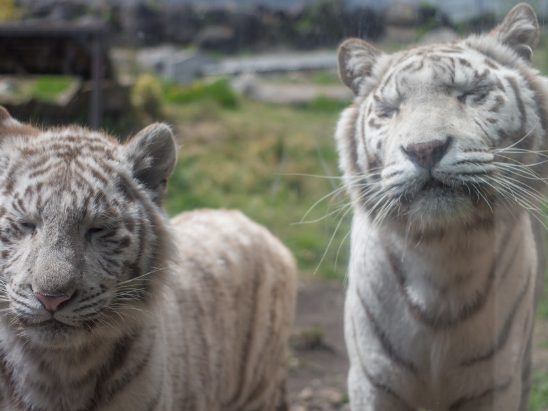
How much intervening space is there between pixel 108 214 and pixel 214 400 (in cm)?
108

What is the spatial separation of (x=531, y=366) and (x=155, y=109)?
3422 millimetres

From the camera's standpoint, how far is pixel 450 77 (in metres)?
2.07

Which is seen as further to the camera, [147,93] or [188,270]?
[147,93]

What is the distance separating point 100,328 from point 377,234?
1.00 metres

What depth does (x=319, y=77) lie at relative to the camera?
4665 millimetres

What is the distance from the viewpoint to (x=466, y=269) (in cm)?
219

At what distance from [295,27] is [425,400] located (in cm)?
257

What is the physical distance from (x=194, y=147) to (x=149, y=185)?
3.55m

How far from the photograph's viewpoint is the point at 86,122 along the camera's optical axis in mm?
3135

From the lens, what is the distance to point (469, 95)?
2.05 metres

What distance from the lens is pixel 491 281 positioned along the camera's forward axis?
220 centimetres

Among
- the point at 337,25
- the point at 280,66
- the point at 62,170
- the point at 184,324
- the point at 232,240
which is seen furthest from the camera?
the point at 280,66

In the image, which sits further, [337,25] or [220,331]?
[337,25]

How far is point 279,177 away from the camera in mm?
5203

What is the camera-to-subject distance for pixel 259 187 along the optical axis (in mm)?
5445

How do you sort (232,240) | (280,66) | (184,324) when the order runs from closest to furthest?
1. (184,324)
2. (232,240)
3. (280,66)

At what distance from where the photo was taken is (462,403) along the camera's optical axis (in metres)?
2.20

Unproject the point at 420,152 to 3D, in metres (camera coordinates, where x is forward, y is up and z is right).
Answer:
(1.88, 0.15, 0.42)

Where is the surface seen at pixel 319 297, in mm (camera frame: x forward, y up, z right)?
(4579, -639, 320)

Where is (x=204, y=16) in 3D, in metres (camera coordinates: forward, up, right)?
(4.34, 1.25, -0.46)

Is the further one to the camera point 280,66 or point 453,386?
point 280,66

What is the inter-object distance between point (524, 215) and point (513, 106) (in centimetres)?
41
